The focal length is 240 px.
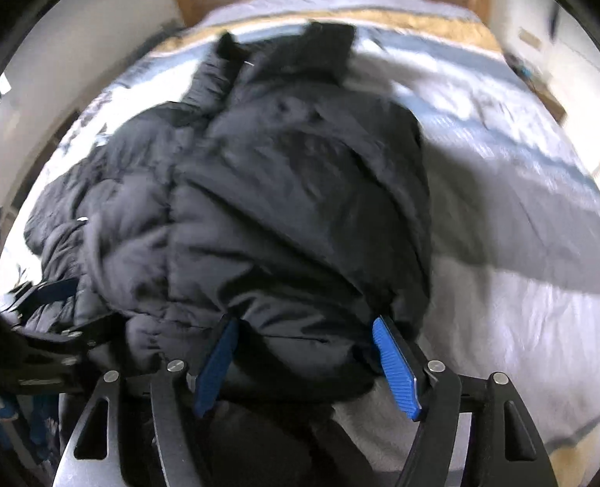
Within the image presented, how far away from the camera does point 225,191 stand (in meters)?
0.12

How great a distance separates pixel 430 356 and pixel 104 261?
248 mm

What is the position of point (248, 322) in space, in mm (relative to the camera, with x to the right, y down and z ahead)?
(-24, 36, 105)

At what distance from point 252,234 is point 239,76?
0.31 meters

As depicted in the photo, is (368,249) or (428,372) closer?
(428,372)

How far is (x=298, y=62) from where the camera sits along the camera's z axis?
0.26 metres

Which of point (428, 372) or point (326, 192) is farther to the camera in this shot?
point (326, 192)

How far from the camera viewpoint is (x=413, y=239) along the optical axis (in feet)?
0.39

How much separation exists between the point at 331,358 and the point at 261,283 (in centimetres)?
4.6

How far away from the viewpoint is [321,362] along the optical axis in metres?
0.10

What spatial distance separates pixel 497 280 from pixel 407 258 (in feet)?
0.41

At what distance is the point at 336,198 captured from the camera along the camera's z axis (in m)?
0.11

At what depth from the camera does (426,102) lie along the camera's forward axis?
27.7cm

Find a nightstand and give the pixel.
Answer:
(541, 88)

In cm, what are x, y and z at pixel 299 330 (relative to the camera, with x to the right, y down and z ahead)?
(0.0, 3.7, 9.8)

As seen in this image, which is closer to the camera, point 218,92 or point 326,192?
point 326,192

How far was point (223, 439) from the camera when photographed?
9.2cm

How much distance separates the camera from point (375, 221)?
113 mm
